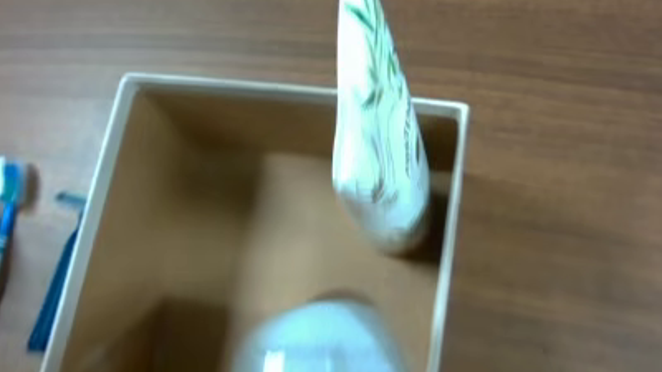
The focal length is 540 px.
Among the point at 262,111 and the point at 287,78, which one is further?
the point at 287,78

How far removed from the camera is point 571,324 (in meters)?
0.311

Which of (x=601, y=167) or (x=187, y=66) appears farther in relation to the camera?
(x=187, y=66)

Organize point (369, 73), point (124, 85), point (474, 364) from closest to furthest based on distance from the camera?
point (369, 73) < point (124, 85) < point (474, 364)

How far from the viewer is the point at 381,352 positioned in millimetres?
324

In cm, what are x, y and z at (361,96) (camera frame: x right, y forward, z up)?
(0.9, 16.4, 2.7)

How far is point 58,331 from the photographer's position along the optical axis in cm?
26.5

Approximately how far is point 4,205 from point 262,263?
208 millimetres

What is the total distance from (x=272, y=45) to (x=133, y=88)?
13.7 cm

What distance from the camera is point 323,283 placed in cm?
34.5

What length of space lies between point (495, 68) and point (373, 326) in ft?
0.622

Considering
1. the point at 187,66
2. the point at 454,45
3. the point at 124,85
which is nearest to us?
the point at 124,85

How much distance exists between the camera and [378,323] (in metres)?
0.331

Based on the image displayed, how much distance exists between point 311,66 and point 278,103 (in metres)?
0.111

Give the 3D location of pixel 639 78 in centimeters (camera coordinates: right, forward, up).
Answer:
(19.7, 34.5, 6.8)

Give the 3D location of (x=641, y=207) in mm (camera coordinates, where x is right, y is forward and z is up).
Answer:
(187, 322, -13)

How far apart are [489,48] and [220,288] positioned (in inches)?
9.58

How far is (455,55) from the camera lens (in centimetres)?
37.3

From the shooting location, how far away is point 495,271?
32.7cm

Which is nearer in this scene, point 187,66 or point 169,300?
point 169,300

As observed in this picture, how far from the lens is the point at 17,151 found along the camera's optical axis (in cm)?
42.0

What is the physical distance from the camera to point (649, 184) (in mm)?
325

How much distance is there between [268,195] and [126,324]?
0.401ft
